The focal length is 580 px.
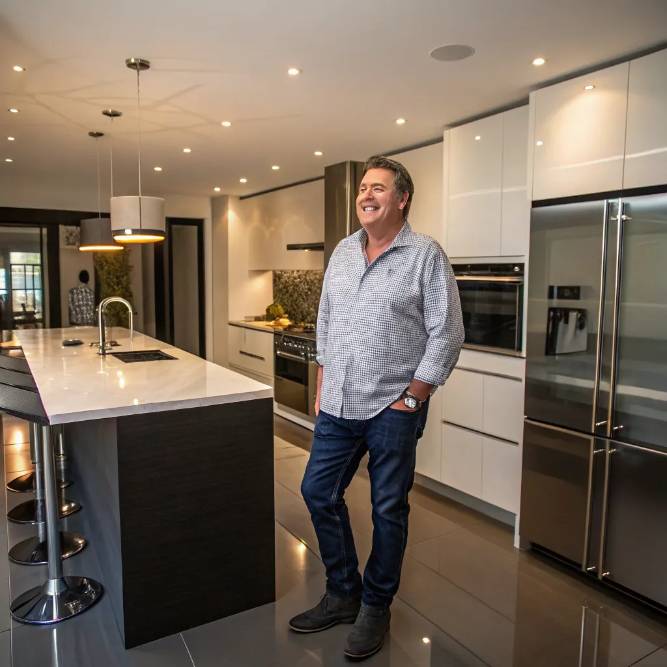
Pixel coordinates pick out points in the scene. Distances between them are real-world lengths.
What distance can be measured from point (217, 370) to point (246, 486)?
689 mm

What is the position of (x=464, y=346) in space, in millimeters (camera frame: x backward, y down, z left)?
(-3416, 75, -778)

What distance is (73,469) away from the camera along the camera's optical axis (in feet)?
12.4

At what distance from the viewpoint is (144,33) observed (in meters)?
2.37

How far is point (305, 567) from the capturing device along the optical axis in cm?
268

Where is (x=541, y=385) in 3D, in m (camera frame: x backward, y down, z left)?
(-2.85, 0.26, -1.03)

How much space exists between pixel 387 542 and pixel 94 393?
1213 mm

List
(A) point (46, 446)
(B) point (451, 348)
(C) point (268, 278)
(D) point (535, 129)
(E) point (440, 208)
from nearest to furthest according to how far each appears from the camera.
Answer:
(B) point (451, 348)
(A) point (46, 446)
(D) point (535, 129)
(E) point (440, 208)
(C) point (268, 278)

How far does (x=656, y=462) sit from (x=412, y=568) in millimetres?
1164

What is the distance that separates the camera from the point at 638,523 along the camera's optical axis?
8.01 ft

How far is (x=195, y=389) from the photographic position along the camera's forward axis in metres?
2.28

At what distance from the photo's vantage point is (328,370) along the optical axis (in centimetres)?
211

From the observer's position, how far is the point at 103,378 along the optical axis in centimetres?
256

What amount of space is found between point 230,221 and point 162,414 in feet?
17.2

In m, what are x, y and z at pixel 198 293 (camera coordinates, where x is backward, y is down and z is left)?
(-7.43, -0.52, 1.74)

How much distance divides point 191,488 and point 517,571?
161cm

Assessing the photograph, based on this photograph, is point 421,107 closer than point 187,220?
Yes

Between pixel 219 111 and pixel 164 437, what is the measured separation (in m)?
2.19

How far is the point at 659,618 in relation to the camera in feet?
7.73

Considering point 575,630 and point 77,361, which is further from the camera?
point 77,361

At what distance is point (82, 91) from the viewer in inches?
123

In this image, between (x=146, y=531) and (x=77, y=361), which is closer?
(x=146, y=531)

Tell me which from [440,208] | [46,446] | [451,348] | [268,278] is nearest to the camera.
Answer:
[451,348]
